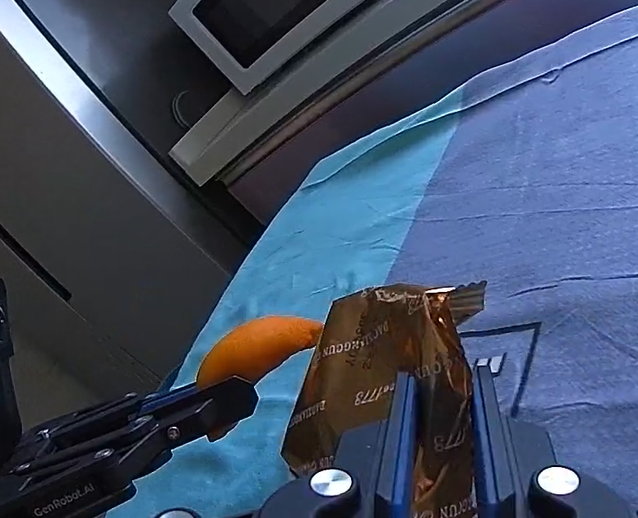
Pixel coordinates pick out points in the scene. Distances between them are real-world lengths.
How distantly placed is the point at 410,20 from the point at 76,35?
0.611 meters

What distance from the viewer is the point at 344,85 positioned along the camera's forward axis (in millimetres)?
667

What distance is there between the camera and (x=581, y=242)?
0.606 feet

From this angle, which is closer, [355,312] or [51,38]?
[355,312]

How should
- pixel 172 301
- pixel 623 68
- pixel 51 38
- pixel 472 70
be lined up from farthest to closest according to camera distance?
pixel 172 301 > pixel 51 38 > pixel 472 70 > pixel 623 68

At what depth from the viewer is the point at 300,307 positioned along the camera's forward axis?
0.336 metres

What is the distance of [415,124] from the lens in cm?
39.1

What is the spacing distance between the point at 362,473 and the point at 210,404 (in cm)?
13.0

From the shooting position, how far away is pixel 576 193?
20.7cm

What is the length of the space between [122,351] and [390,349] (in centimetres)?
122.0

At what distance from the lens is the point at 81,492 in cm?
15.4

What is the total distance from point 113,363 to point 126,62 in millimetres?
782

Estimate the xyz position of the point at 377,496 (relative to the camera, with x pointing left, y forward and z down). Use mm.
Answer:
(-8, 74, 38)

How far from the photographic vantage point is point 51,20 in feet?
2.461

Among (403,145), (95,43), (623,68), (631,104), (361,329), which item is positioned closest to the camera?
(361,329)

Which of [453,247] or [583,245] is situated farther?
[453,247]

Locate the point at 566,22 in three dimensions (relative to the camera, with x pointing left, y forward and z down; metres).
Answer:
(-0.283, 0.508, -0.291)

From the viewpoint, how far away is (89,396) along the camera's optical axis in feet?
4.908

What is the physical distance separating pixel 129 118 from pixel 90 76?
11.0 centimetres

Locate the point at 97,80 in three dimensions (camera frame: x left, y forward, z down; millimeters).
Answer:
(407, 798, -305)

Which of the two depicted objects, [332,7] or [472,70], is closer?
[472,70]

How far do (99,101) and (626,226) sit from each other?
2.761 ft

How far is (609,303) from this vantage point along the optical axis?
154mm
